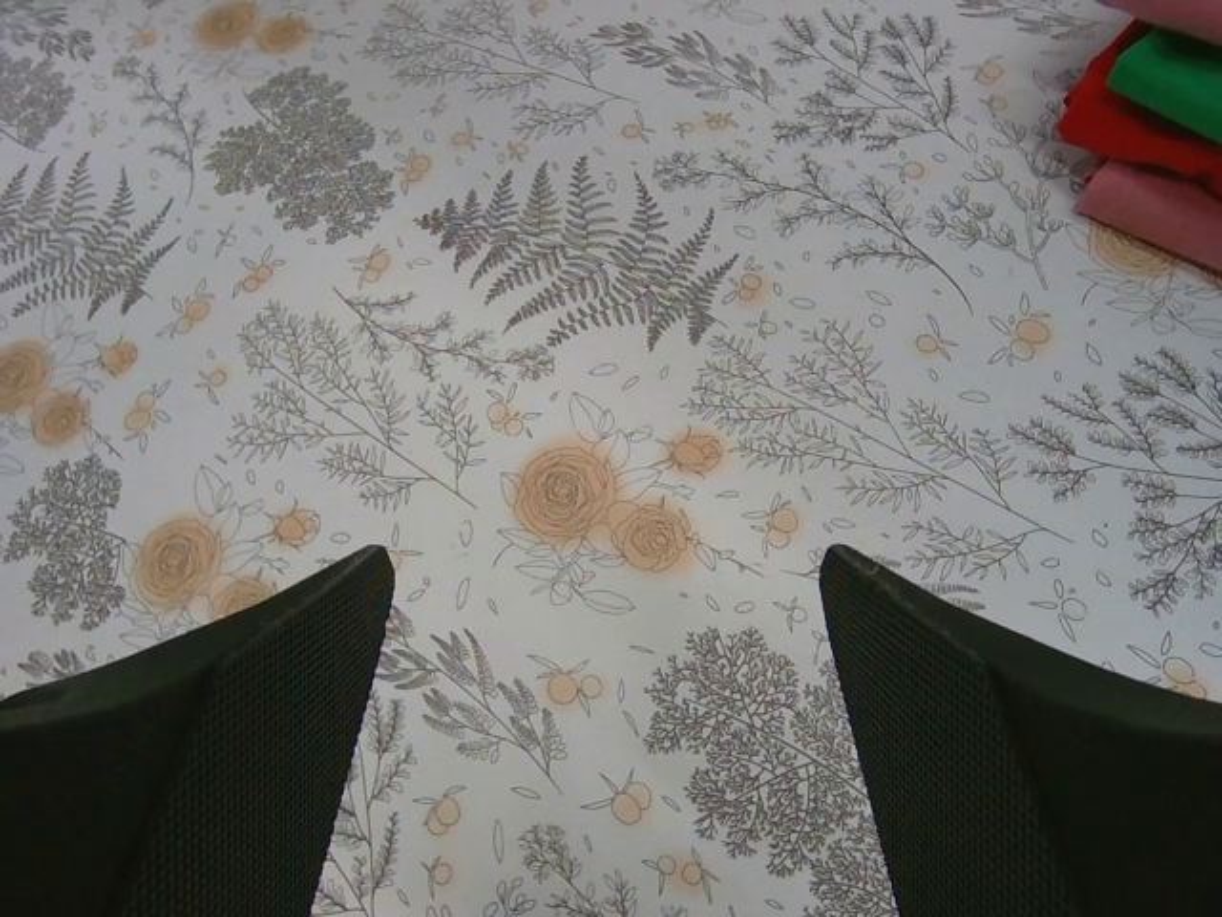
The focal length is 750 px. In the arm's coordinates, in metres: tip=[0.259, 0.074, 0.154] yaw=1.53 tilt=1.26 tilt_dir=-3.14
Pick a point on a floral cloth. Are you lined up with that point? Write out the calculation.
Floral cloth: at (604, 310)
Where the gripper would land if lowered straight down: (657, 660)
Error right in the picture ≈ -0.020 m
Error up in the picture ≈ 0.152 m
Picture right, in the arm's axes = (cos(yaw), sin(yaw)) = (cos(1.53), sin(1.53)) = (0.041, 0.999)
Picture up, in the arm's axes = (-sin(yaw), cos(yaw)) = (-0.999, 0.041)
Move = error right × picture right + error up × picture up = -0.020 × (0.041, 0.999) + 0.152 × (-0.999, 0.041) = (-0.153, -0.014) m
Goal = tip + move = (0.259, 0.074) + (-0.153, -0.014) = (0.106, 0.060) m
Distance to move = √((-0.153)² + (-0.014)²) = 0.154 m
Lined up (within 0.02 m)? 0.154 ≥ 0.02, so no
